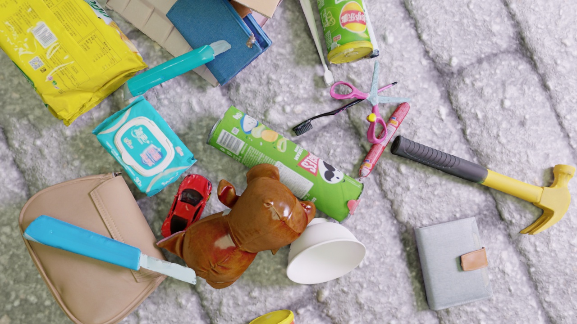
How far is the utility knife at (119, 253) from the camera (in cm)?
52.2
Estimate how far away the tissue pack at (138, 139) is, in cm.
61.1
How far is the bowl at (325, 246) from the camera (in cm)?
60.8
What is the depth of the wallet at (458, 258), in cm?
64.6
